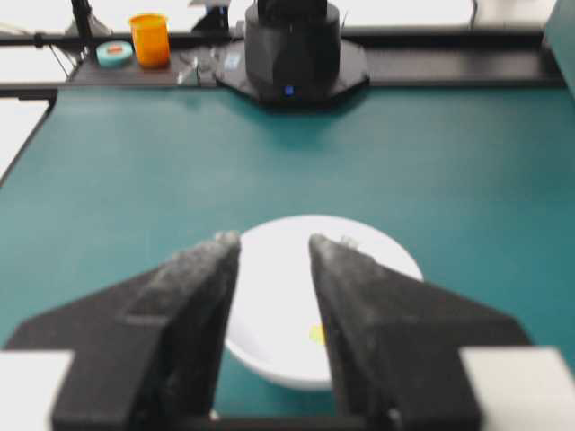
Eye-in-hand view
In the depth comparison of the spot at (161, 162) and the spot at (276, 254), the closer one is the spot at (276, 254).
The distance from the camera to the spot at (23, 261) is 52.3 cm.
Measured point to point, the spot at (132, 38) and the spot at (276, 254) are 57.5 cm apart.
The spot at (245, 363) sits 36.0 cm from the camera.
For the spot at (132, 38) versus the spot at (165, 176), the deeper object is the spot at (132, 38).
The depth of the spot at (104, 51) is 85.3 cm.
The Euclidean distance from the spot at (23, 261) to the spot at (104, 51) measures 43.7 cm.
